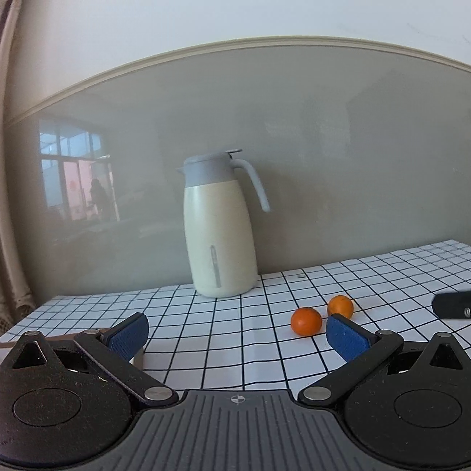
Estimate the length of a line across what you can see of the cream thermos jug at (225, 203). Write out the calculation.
Actual size ≈ 26.8 cm
Edges: (219, 152), (236, 294)
Apparent size = √((236 - 219)² + (294 - 152)²) = 143 px
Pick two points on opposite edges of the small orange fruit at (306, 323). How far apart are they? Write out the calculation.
Actual size ≈ 3.9 cm
Edges: (306, 307), (306, 336)
Apparent size = 336 - 307 = 29 px
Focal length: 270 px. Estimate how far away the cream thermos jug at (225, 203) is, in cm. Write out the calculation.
Depth = focal length × actual size / apparent size = 270 × 26.8 / 143 = 50.6 cm
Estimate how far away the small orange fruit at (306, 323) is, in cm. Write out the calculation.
Depth = focal length × actual size / apparent size = 270 × 3.9 / 29 = 36.3 cm
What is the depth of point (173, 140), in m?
0.57
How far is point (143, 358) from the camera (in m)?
0.34
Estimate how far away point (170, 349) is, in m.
0.36
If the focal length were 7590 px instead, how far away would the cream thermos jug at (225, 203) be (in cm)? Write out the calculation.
Depth = focal length × actual size / apparent size = 7590 × 26.8 / 143 = 1422.5 cm
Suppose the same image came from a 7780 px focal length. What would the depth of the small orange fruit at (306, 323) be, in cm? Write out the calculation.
Depth = focal length × actual size / apparent size = 7780 × 3.9 / 29 = 1046.3 cm
